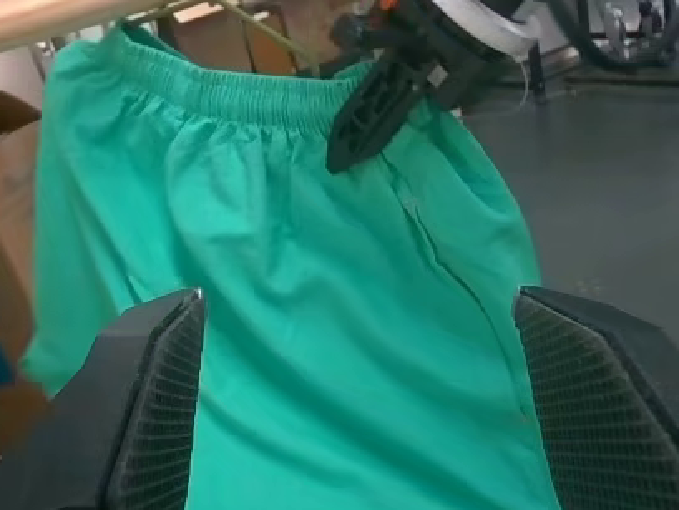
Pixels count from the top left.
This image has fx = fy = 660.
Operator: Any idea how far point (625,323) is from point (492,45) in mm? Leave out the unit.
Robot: 231
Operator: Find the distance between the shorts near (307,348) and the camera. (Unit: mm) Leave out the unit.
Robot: 364
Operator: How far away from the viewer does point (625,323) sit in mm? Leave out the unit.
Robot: 85
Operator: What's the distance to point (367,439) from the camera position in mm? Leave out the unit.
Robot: 360
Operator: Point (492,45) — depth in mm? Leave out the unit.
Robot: 290
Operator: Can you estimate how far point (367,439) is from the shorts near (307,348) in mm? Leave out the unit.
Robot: 60
